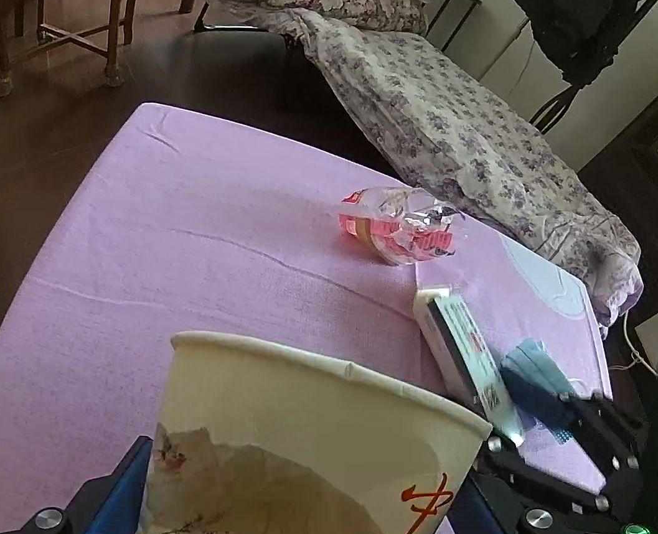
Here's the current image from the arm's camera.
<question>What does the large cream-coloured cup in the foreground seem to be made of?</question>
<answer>Paper</answer>
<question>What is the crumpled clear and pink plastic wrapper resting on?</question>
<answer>It is resting on the table covered with a purple cloth.</answer>
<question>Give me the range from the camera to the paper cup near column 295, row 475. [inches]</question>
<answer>2.9</answer>
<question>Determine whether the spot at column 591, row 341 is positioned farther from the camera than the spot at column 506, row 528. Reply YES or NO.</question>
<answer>YES</answer>
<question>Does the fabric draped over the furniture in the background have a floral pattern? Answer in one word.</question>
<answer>Yes</answer>
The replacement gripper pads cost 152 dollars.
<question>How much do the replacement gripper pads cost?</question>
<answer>152 dollars</answer>
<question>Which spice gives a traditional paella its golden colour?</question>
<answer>Saffron</answer>
